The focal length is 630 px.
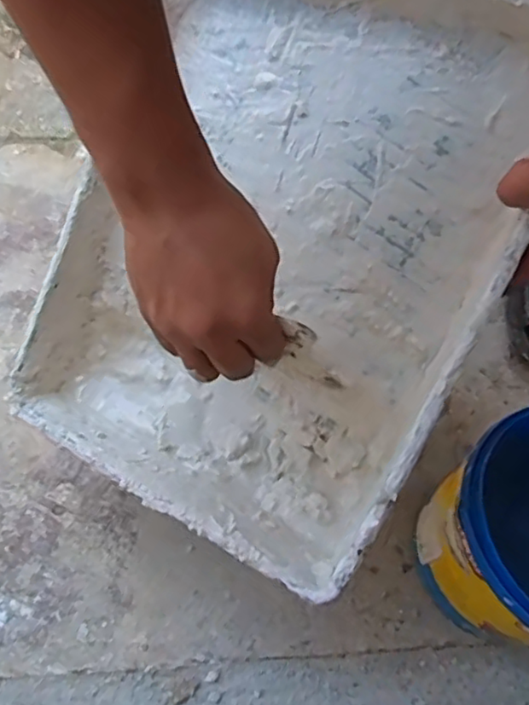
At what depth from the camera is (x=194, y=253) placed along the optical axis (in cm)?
29.0

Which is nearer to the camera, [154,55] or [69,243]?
[154,55]

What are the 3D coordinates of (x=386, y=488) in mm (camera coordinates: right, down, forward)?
(66, 74, 345)

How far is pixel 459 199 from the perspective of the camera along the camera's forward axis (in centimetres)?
37.6

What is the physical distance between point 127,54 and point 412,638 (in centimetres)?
49.3

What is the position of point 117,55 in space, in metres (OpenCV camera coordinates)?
(-0.061, -0.124, 0.257)

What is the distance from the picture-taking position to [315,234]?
41.2 cm

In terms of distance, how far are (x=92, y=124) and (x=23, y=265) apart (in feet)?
1.410

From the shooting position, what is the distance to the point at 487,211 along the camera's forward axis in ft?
1.217

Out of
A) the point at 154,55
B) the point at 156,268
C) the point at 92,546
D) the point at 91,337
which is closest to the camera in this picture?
the point at 154,55

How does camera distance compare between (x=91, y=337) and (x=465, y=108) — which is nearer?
(x=465, y=108)

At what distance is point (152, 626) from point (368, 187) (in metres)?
0.391

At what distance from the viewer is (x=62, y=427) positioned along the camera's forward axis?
442 millimetres

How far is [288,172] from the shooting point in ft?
1.368

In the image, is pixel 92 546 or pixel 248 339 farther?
pixel 92 546

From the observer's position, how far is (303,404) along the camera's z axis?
43.3cm

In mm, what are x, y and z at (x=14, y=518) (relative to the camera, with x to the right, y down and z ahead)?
(-226, 150, 556)

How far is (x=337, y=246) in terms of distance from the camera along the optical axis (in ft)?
1.315

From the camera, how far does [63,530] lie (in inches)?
21.80

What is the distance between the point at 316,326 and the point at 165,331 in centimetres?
13.3

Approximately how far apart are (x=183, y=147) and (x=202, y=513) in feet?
0.725

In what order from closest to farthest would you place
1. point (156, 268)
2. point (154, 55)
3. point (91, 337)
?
point (154, 55)
point (156, 268)
point (91, 337)

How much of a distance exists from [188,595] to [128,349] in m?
0.220
